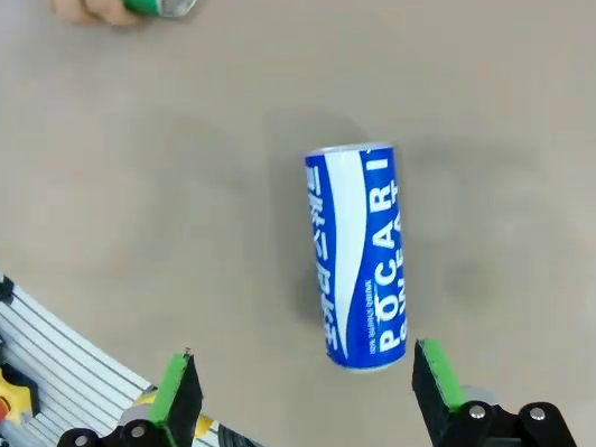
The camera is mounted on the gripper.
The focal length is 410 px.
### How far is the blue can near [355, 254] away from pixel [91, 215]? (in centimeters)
22.0

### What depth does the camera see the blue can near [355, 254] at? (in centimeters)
21.6

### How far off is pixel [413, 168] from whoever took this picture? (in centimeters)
25.1

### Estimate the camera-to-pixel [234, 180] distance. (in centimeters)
27.4

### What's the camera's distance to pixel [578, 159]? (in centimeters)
22.7

